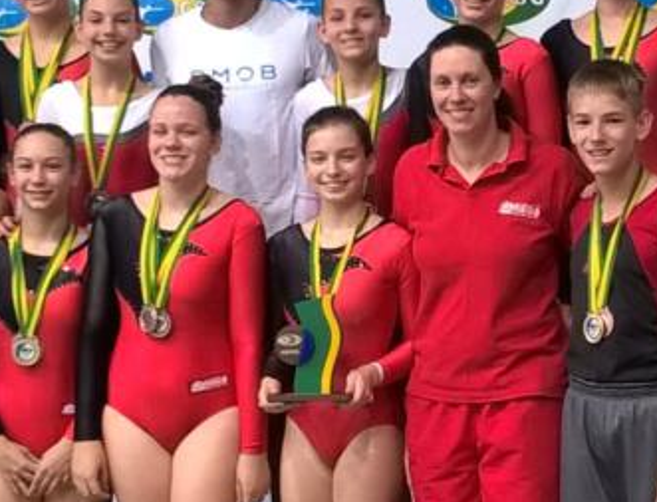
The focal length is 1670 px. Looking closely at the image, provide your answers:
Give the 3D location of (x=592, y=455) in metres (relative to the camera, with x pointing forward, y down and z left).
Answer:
(3.42, 0.42, -0.54)

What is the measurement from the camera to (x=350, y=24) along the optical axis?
12.8ft

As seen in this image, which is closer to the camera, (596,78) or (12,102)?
(596,78)

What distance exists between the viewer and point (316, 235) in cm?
374

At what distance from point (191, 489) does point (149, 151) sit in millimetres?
782

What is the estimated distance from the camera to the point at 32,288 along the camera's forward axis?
381cm

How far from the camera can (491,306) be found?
3508mm

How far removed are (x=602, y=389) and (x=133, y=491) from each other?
1.07 metres

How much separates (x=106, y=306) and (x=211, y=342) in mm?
251

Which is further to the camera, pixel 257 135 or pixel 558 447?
pixel 257 135

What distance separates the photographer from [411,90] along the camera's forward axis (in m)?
3.92

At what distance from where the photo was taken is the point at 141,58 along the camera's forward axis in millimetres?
5766

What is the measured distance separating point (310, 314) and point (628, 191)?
2.38 feet

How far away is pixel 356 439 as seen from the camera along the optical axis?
3657mm

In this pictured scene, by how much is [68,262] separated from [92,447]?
0.43 meters

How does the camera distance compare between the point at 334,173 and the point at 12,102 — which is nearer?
the point at 334,173

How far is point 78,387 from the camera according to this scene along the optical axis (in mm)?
3758

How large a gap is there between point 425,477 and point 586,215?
658mm

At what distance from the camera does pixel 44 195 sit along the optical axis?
378 centimetres

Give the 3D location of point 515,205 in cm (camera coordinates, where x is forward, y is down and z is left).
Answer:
(353, -10, -39)

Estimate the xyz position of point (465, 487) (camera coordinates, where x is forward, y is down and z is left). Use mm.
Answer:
(3559, 506, -294)
